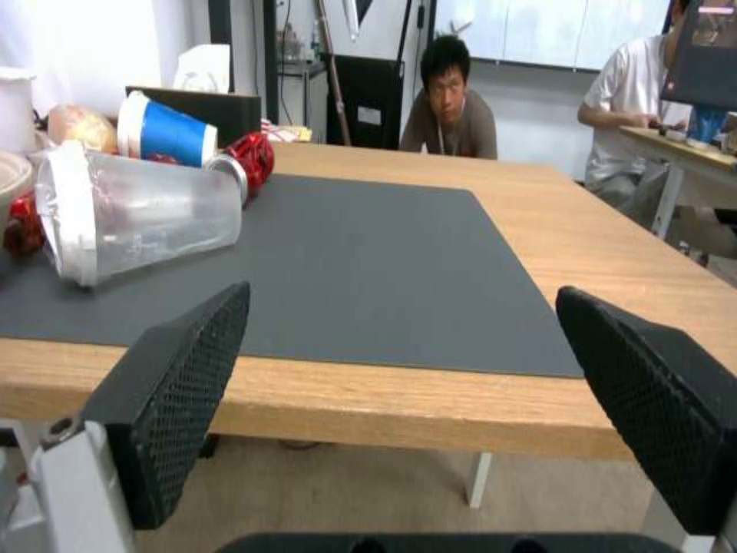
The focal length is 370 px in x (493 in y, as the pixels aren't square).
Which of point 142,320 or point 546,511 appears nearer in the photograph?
point 142,320

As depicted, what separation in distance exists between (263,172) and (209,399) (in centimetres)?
47.7

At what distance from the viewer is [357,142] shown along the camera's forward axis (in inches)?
109.94

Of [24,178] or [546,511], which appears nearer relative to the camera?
[24,178]

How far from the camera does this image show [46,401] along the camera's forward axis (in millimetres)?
224

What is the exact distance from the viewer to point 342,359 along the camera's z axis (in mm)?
262

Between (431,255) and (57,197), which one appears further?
(431,255)

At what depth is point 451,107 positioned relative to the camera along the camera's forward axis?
150.9 cm

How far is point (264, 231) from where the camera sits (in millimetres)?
427

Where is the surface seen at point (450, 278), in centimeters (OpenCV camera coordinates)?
(7.7, 0.0, 36.8)

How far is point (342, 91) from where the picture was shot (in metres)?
2.714

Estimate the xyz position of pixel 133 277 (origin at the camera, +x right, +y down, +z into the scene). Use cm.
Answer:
(-21.0, 0.0, 32.6)

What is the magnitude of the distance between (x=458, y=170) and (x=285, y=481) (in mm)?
814

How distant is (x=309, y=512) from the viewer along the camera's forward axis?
3.335 ft

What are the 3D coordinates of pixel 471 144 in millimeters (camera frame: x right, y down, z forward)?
(448, -450, 1673)

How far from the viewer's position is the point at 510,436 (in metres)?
0.229

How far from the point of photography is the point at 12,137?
0.544m

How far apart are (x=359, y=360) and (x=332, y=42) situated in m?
2.716

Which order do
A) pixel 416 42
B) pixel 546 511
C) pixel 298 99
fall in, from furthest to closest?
pixel 416 42, pixel 298 99, pixel 546 511

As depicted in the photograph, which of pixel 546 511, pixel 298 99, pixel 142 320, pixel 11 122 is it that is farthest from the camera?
pixel 298 99

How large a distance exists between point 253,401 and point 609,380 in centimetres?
18.9

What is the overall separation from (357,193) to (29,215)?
37.3 centimetres

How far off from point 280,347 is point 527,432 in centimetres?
16.8
